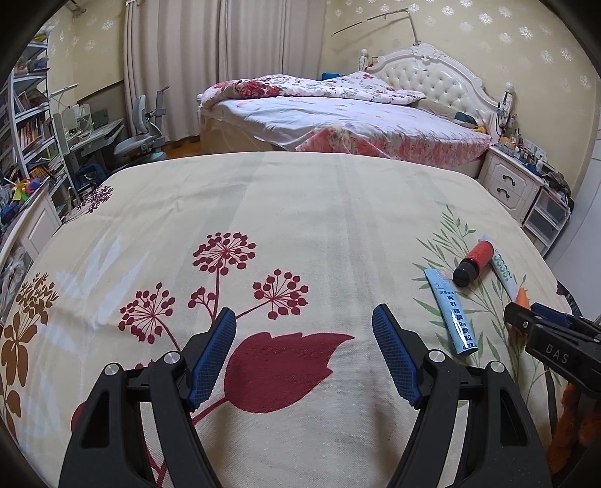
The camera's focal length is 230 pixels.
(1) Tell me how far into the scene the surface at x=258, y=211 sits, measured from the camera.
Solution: about 24.1cm
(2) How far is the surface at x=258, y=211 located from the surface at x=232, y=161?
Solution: about 15.9cm
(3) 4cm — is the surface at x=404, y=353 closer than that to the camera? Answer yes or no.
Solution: no
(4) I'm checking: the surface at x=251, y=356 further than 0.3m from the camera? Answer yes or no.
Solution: no
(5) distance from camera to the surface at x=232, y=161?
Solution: about 34.1cm
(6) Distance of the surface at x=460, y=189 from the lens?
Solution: about 32.7cm
